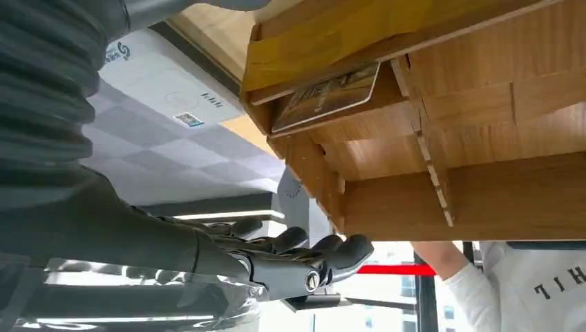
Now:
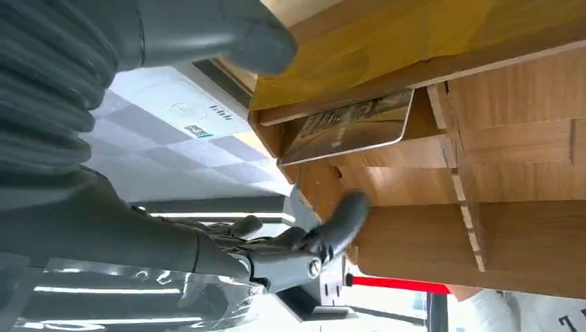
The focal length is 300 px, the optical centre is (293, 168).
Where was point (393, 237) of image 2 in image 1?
[374, 206]
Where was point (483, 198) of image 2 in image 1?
[449, 163]
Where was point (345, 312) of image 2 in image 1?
[338, 301]
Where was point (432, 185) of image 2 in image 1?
[405, 154]
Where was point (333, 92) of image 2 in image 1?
[313, 70]
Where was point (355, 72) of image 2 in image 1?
[331, 51]
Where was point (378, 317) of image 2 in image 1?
[370, 306]
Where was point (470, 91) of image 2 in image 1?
[427, 64]
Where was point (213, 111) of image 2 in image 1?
[204, 98]
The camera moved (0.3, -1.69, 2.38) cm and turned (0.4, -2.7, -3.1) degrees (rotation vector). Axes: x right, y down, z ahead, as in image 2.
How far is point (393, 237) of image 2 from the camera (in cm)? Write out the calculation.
In image 1: (374, 206)
Lens distortion: small
Corrected for the turn = (374, 206) rotated by (-0.4, 2.7, 3.1) degrees = (387, 213)
Shift in y = 213 - 237 = -24 px
Pixels from centre = 213 - 168 = 45 px
Depth = (focal length * move down - pixels from centre * move ahead) / shift = (300 * (-1.69) - 45 * 2.38) / (-24) = (-507 - 107.1) / (-24) = -614.1 / (-24) = 25.6 cm
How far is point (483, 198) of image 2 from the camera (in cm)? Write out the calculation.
In image 1: (449, 163)
Lens distortion: small
Corrected for the turn = (449, 163) rotated by (-0.4, 2.7, 3.1) degrees = (467, 174)
Shift in y = 174 - 198 = -24 px
Pixels from centre = 174 - 168 = 6 px
Depth = (focal length * move down - pixels from centre * move ahead) / shift = (300 * (-1.69) - 6 * 2.38) / (-24) = (-507 - 14.28) / (-24) = -521.28 / (-24) = 21.7 cm
